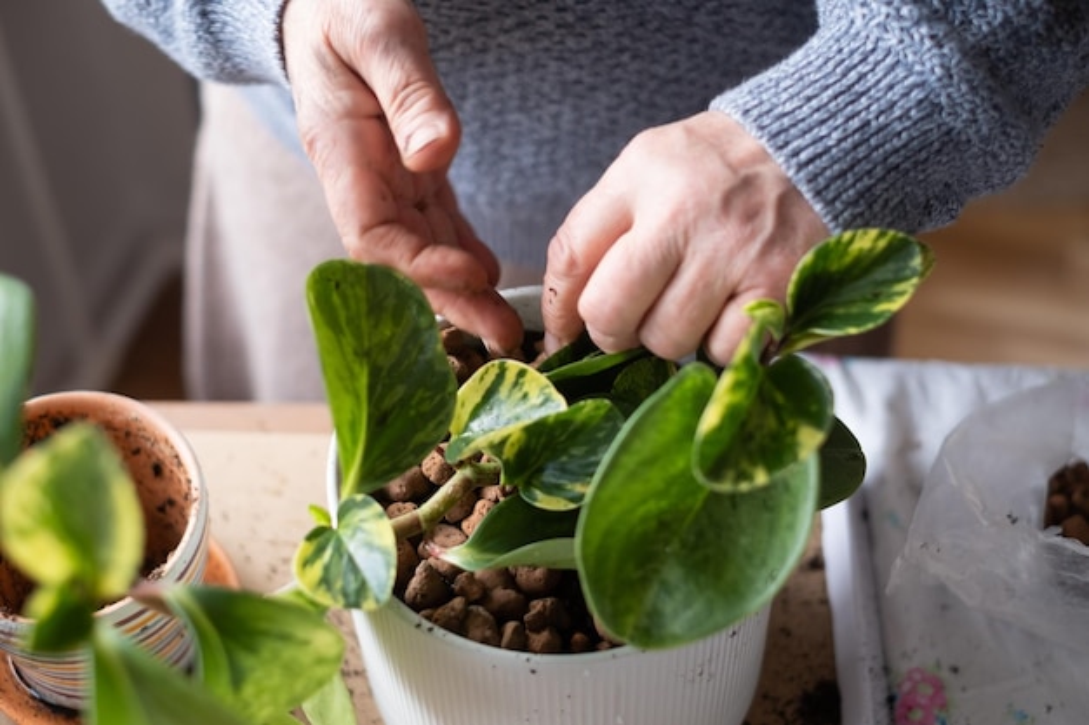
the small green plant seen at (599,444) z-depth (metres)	0.635
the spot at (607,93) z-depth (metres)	0.887
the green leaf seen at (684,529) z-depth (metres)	0.590
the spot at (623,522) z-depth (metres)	0.582
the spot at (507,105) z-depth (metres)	0.898
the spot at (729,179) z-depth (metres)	0.684
